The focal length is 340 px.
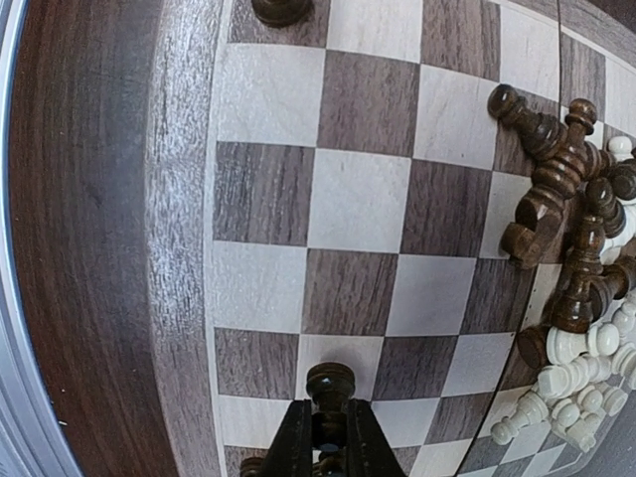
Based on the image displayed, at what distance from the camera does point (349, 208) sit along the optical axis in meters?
0.102

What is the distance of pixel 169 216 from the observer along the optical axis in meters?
0.099

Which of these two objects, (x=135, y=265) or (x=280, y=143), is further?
(x=135, y=265)

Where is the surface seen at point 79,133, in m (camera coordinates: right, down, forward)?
(-0.100, -0.042, 0.110)

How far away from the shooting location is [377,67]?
9.2 centimetres

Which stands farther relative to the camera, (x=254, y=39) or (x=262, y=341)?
(x=262, y=341)

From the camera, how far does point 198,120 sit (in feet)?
0.303

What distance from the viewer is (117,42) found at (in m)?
0.103

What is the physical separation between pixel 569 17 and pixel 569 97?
1.41 inches

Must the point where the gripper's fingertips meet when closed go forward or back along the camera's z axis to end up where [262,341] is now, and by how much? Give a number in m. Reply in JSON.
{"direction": "forward", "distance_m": 0.019}

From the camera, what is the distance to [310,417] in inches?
3.14

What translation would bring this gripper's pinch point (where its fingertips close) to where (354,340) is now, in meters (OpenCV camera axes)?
(0.009, -0.018, 0.021)

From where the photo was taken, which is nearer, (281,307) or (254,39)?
(254,39)

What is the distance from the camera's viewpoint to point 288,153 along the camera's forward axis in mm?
97

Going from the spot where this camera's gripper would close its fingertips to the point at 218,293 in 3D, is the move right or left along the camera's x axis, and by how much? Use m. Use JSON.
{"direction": "left", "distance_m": 0.036}

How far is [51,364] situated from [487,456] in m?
0.243

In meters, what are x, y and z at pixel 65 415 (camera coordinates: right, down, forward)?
(-0.157, 0.110, 0.143)

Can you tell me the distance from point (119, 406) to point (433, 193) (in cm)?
18.3

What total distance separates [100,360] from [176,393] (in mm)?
57

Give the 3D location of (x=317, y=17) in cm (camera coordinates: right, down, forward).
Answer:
(-0.2, -6.6, 8.7)

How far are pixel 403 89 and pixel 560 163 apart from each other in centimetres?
5.7

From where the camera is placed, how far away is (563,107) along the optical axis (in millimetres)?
99

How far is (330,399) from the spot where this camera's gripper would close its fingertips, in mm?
5

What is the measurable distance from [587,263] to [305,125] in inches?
4.12

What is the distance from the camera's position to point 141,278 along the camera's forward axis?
0.127 metres
